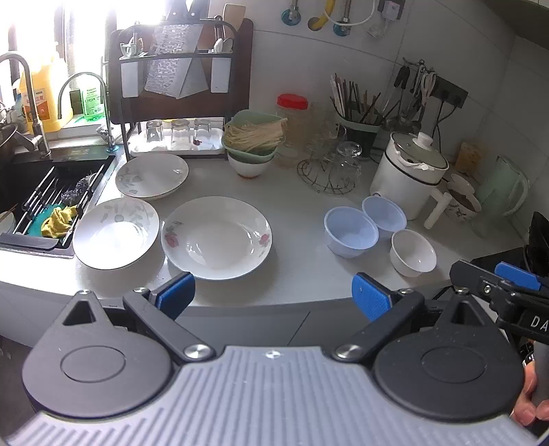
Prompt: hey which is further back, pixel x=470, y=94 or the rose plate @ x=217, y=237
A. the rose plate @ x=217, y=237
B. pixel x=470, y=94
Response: B. pixel x=470, y=94

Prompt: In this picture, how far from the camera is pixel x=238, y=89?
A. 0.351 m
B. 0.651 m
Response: B. 0.651 m

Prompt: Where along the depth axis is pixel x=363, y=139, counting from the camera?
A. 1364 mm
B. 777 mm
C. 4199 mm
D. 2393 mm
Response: B. 777 mm

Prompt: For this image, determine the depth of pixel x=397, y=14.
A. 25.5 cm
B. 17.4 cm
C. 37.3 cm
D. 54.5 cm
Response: D. 54.5 cm

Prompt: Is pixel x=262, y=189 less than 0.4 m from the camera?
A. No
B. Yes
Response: A. No

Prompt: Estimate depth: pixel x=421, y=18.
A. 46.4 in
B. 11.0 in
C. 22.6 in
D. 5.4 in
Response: C. 22.6 in

